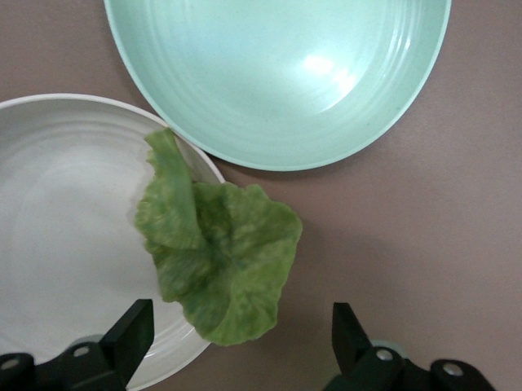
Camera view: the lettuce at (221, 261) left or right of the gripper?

Left, I think.

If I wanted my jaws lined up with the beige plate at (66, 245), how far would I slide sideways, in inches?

That's 5 inches left.

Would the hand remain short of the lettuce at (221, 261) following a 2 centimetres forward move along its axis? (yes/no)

yes

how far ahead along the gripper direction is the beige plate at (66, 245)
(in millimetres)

47 millimetres in the pointing direction.

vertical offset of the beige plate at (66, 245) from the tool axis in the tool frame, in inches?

Go 1 inch up.

